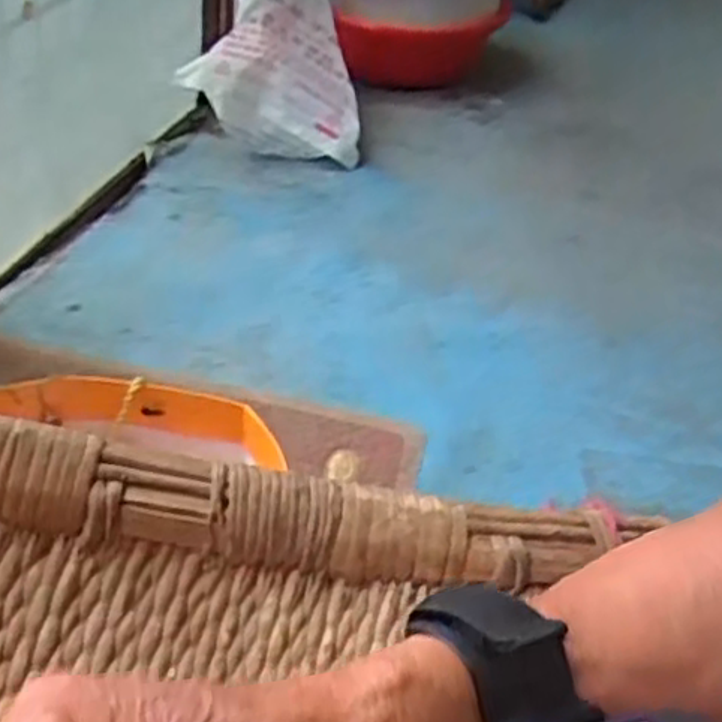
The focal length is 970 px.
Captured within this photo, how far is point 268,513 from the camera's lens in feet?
1.289

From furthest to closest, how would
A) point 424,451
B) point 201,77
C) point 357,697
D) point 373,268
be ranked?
1. point 201,77
2. point 373,268
3. point 424,451
4. point 357,697

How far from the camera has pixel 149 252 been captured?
1431 mm

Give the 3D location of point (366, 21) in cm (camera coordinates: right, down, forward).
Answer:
(0.7, -55.6, 162.6)

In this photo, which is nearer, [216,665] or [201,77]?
[216,665]

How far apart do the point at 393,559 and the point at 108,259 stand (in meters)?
1.109

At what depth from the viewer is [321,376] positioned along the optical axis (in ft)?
3.879

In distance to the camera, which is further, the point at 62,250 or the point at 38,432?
the point at 62,250

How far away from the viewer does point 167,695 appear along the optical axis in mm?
227

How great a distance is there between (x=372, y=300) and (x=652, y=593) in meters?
1.008

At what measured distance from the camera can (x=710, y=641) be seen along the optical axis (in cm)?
30.9

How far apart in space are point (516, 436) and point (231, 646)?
77.5cm

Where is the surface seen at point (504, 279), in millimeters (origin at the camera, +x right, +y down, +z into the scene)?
(199, -113, 1381)

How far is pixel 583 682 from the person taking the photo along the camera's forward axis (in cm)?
28.9

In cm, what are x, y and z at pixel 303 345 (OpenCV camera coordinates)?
(-7.3, -2.0, 122.2)

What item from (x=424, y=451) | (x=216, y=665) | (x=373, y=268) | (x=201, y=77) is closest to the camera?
(x=216, y=665)

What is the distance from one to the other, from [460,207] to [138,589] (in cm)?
118.1

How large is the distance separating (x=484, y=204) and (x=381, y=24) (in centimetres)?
35.6

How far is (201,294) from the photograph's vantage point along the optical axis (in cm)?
130.1

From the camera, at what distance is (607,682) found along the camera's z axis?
29.1cm

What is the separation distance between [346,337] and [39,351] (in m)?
0.390

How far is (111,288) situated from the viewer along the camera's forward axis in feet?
4.357

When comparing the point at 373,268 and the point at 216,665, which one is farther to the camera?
the point at 373,268
